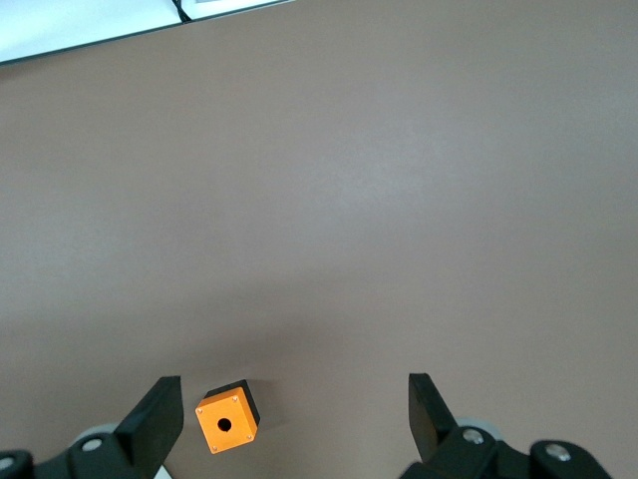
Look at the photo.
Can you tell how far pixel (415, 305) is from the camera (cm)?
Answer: approx. 64.6 cm
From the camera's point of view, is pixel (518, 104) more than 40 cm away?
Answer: yes
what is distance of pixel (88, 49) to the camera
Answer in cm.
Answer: approx. 63.7 cm
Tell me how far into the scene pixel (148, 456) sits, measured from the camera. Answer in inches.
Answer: approx. 4.7 in
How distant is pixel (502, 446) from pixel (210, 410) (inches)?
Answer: approx. 22.8 in
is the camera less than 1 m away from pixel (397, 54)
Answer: yes
